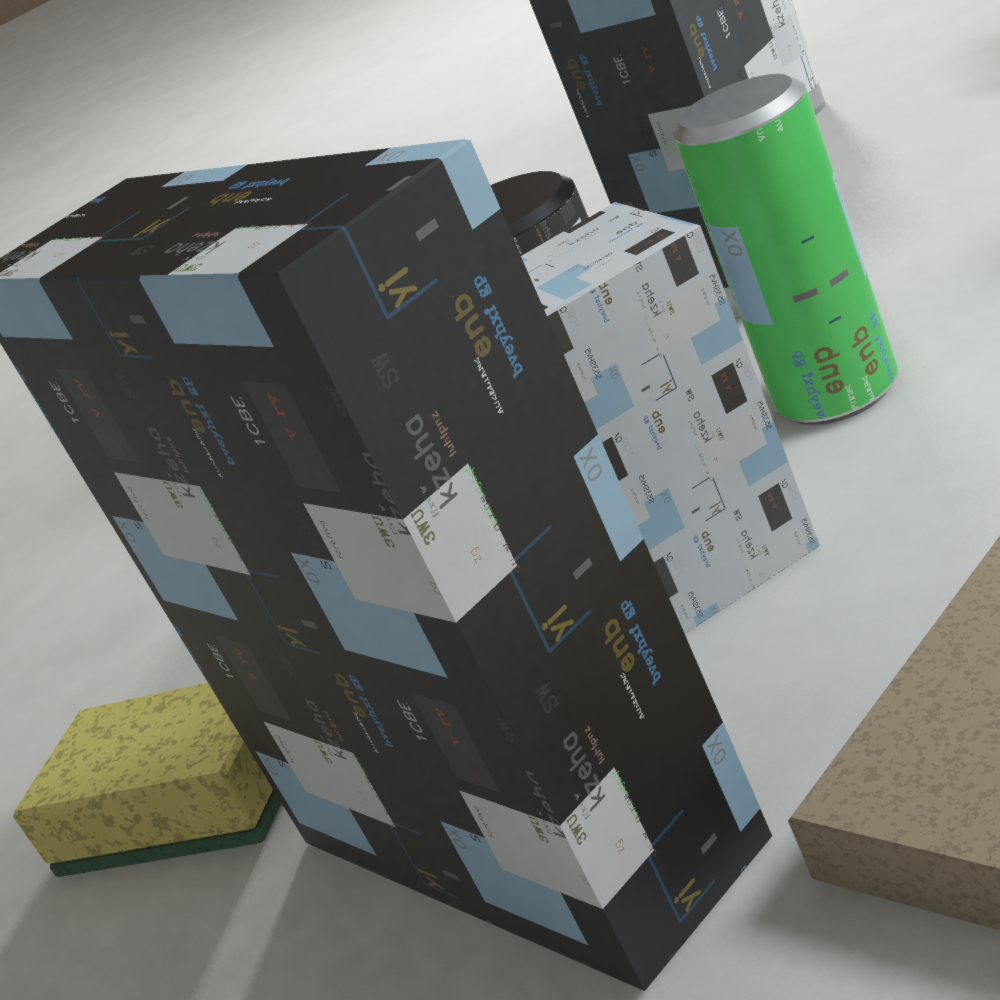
Operator: Along the viewing direction, how far away is the box at x=392, y=537?
a) 38 cm
b) 80 cm
c) 169 cm
d) 18 cm
Robot: a
Operator: How far apart, point to point, are the can at x=787, y=248 and the sponge at x=146, y=785?
a) 54 cm
b) 96 cm
c) 31 cm
d) 18 cm
Robot: c
Operator: Which is nearer to us in this shot, the can at x=787, y=248 or the point at x=975, y=635?
a) the point at x=975, y=635
b) the can at x=787, y=248
Robot: a
Operator: Give the 3D distance separating the point at x=918, y=114 and the point at x=90, y=0.
a) 157 cm
b) 285 cm
c) 517 cm
Robot: b
